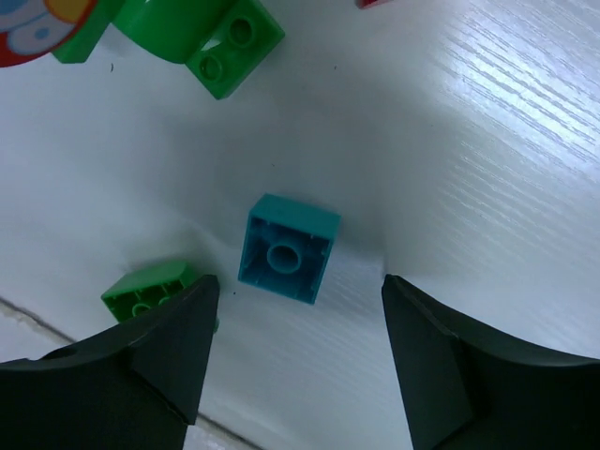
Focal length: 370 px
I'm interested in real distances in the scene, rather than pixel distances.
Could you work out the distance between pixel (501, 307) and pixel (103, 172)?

18.0 centimetres

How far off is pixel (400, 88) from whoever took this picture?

12.2 centimetres

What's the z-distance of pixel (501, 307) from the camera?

15.0 centimetres

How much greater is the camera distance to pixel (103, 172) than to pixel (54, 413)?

10.8 centimetres

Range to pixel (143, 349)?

8.0 centimetres

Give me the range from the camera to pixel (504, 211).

13.3 centimetres

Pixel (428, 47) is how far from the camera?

11.5 centimetres

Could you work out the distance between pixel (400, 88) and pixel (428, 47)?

1.4 centimetres

